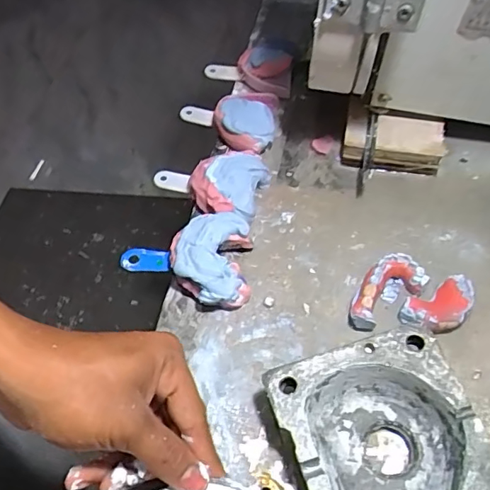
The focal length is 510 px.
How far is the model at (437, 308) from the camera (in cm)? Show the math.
Edges: (400, 321), (473, 285)
Physical span: about 6.1 cm
Span in the image = sqrt((473 - 400)^2 + (321 - 285)^2) = 81 px
Depth = focal length * physical span / span in the image = 510 * 6.1 / 81 = 38.4 cm
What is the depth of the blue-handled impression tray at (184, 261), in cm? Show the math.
Edges: (120, 264), (236, 265)
Physical span: about 9.4 cm
Span in the image = sqrt((236 - 120)^2 + (265 - 264)^2) = 116 px
Depth = focal length * physical span / span in the image = 510 * 9.4 / 116 = 41.3 cm
